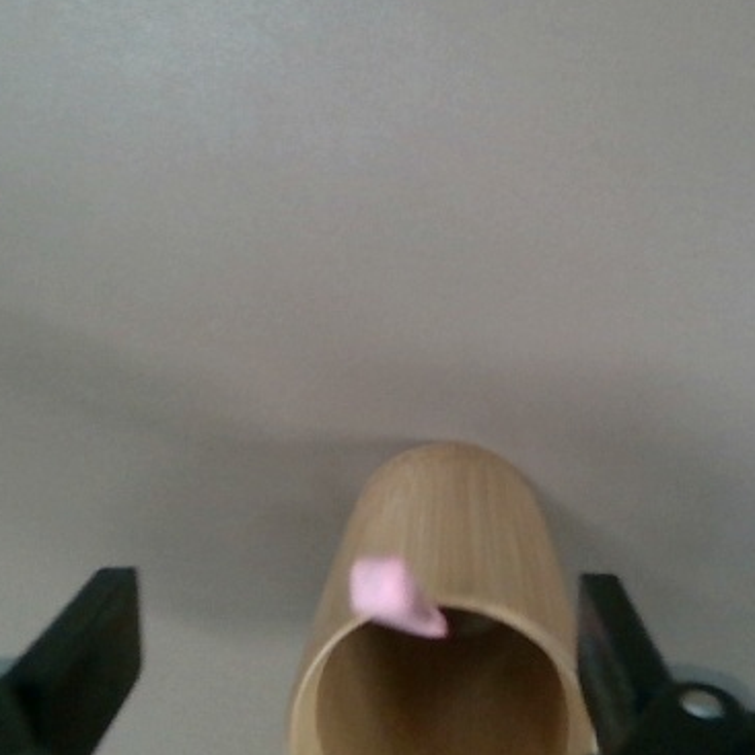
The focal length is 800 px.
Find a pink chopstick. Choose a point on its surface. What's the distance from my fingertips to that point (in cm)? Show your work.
Where the fingertips would meet: pixel (366, 595), depth ≈ 16.4 cm
Pink chopstick: pixel (400, 593), depth ≈ 19.5 cm
Ahead = object depth − fingertip depth = 19.5 − 16.4 = 3.1 cm
Right of the fingertips ≈ 0.6 cm
Down from the fingertips ≈ 1.1 cm
Straight-line distance = √(ahead² + right² + down²) = √(3.1² + 0.6² + 1.1²) = 3.3 cm
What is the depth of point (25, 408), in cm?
32.2
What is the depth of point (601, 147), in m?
0.301
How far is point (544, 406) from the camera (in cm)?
31.5
